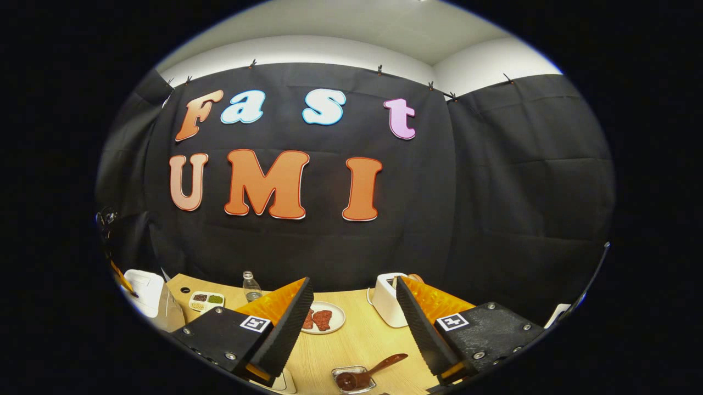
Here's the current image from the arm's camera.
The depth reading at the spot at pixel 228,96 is twenty-two inches.
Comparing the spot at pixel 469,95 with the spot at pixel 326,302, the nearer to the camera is the spot at pixel 326,302.
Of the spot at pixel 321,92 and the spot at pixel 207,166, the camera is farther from the spot at pixel 321,92.
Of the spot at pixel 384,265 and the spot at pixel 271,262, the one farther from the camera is the spot at pixel 384,265.
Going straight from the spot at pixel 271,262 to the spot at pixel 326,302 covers thirteen inches.
